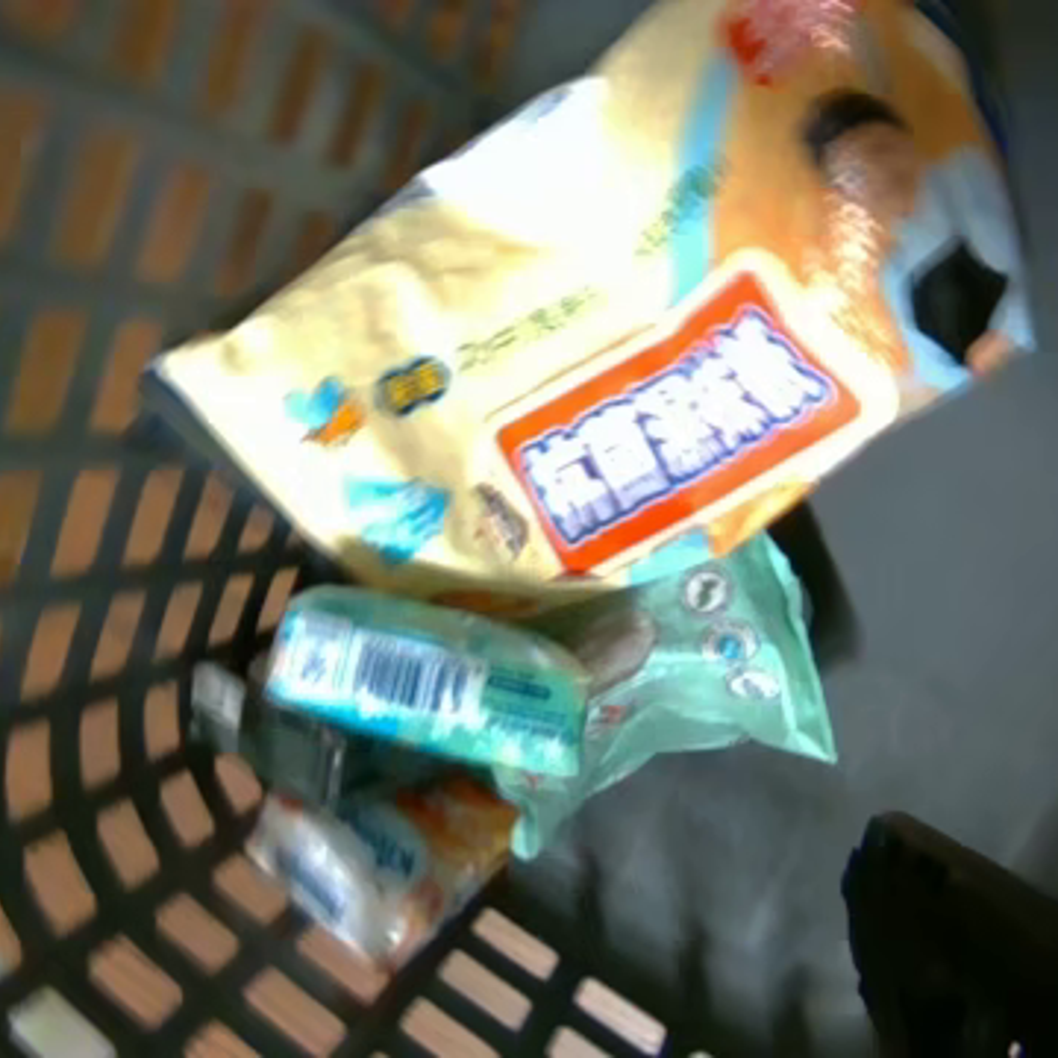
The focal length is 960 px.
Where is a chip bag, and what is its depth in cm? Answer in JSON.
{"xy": [695, 277], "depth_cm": 21.7}
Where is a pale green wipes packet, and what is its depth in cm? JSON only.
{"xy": [686, 645], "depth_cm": 25.1}
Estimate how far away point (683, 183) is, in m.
0.210
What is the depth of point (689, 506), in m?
0.234
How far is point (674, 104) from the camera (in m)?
0.207
